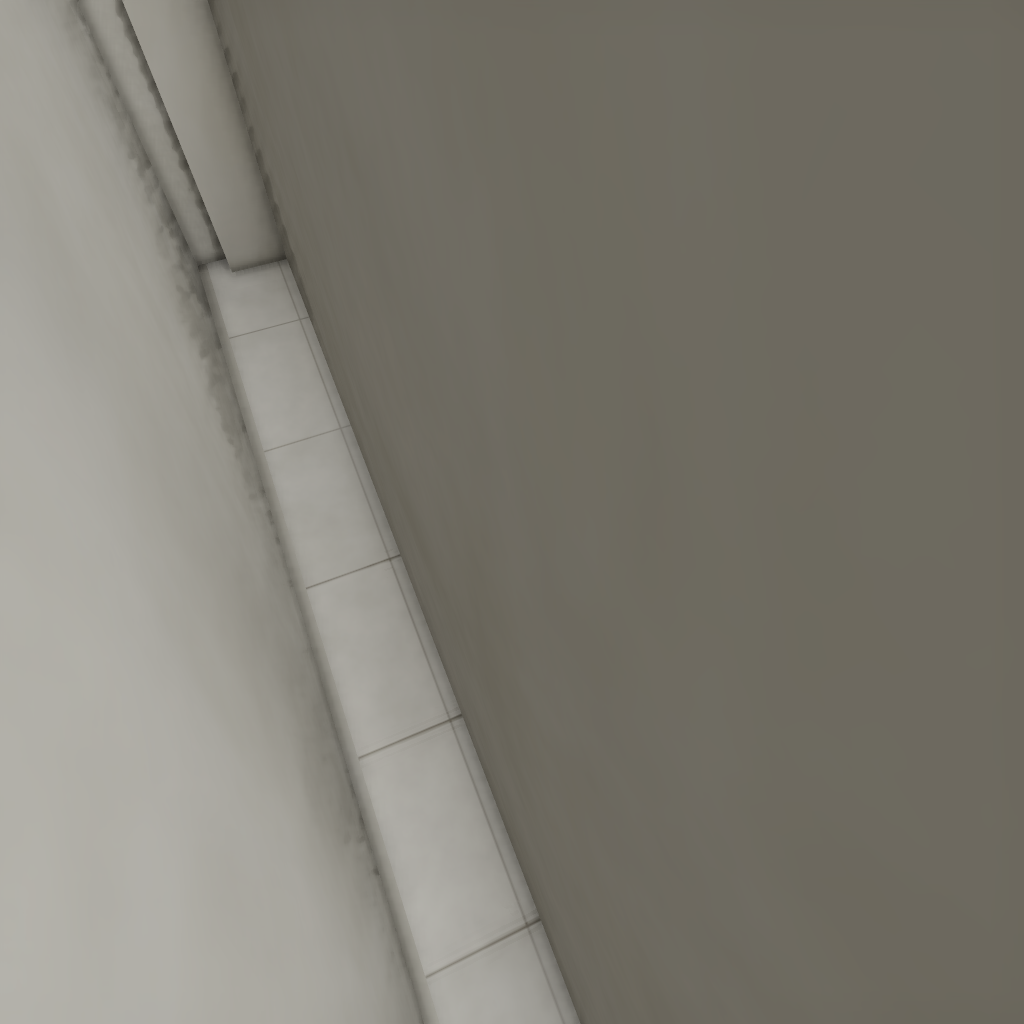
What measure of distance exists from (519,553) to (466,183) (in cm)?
16.0

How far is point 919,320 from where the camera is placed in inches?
3.06

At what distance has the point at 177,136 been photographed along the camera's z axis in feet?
4.29

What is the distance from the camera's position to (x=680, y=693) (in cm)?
18.5

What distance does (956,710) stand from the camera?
0.09m

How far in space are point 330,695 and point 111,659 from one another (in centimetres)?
84.7

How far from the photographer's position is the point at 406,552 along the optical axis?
108.8 centimetres

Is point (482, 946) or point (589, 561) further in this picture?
point (482, 946)

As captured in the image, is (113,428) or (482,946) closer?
(113,428)

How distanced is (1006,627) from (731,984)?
20.9 centimetres

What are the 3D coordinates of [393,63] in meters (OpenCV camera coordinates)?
(-0.042, -0.159, 0.241)

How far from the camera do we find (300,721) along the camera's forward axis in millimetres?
818

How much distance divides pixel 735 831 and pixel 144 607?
1.218 ft

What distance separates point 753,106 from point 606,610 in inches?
6.16

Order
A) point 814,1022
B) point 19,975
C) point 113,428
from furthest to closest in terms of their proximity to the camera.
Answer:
point 113,428 > point 19,975 > point 814,1022

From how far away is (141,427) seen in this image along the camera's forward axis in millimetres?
563

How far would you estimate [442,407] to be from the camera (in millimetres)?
373

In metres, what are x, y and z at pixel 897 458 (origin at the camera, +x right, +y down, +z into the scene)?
(0.049, -0.007, 0.087)

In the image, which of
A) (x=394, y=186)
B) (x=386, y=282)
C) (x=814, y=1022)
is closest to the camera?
(x=814, y=1022)

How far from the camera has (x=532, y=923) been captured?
1006mm

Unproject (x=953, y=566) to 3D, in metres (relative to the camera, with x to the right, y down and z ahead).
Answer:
(0.055, 0.007, 0.085)

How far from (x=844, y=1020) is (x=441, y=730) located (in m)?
1.02
